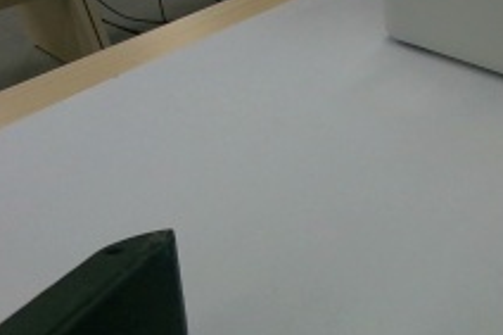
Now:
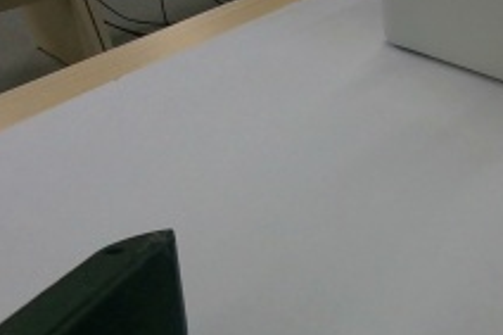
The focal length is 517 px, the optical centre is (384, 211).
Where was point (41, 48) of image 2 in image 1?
[38, 46]
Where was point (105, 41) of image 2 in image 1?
[103, 39]
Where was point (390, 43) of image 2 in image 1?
[392, 39]
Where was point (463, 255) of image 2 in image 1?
[468, 252]
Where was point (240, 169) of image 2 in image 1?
[242, 167]
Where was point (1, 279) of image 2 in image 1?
[1, 278]
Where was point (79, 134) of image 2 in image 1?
[78, 132]
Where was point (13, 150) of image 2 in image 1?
[11, 149]
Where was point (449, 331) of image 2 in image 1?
[455, 328]
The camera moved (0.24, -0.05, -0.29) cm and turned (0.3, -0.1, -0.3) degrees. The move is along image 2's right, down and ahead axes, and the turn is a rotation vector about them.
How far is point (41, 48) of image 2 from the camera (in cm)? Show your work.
In image 1: (38, 46)
Lens distortion: small
With the camera's turn undone = (38, 46) rotated by (-0.3, 0.1, 0.3) degrees = (41, 47)
Shift in y = 47 - 48 = -1 px, too small to triangulate
Estimated depth ≈ 182.6 cm
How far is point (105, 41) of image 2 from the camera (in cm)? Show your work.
In image 1: (103, 39)
Lens distortion: small
With the camera's turn undone = (103, 39) rotated by (-0.3, 0.1, 0.3) degrees = (106, 41)
Shift in x = 106 - 105 = 1 px, too small to triangulate
Estimated depth ≈ 159.8 cm
